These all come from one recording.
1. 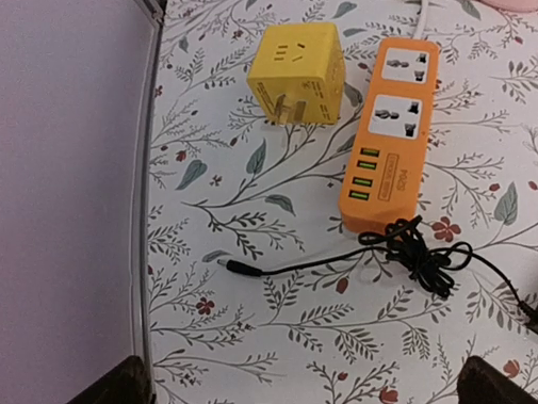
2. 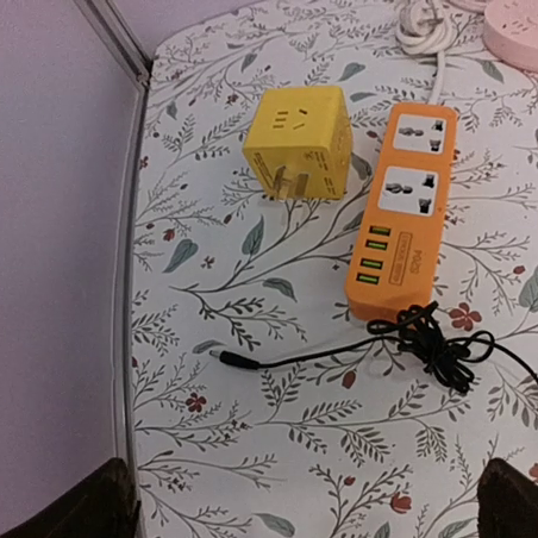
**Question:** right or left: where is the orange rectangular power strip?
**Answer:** right

